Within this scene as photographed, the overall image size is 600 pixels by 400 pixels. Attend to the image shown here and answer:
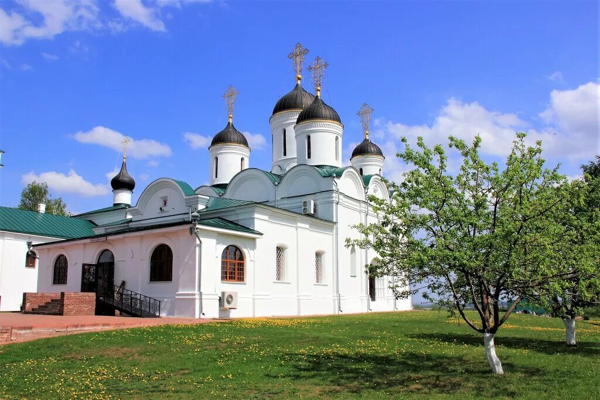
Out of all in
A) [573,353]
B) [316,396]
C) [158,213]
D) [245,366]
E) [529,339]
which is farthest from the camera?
[158,213]

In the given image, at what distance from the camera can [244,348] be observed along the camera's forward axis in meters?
12.5

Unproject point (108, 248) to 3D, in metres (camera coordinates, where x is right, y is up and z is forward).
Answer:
(-8.81, -2.21, 23.73)

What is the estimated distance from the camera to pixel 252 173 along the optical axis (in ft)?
98.7

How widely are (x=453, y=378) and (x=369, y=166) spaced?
103ft

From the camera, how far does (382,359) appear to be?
11.6 meters

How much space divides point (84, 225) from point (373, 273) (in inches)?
1183

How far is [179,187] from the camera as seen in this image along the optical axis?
85.4 ft

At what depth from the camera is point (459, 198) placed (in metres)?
10.0

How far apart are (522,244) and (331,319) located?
1181 centimetres

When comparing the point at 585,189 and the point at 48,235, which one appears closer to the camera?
the point at 585,189

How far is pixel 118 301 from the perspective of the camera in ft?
70.8

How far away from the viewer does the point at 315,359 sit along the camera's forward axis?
11.4m

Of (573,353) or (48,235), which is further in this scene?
(48,235)

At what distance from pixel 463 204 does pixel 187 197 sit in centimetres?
1793

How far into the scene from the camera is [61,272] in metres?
26.1

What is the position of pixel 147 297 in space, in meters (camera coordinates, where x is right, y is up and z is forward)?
(-6.35, -4.07, 21.52)

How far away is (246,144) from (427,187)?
2873cm

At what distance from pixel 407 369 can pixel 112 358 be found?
6.57m

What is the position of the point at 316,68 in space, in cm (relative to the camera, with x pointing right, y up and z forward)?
(110, 865, 3394)

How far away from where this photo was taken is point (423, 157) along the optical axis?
1044cm

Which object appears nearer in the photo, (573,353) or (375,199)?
(375,199)

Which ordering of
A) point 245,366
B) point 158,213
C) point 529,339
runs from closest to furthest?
point 245,366
point 529,339
point 158,213
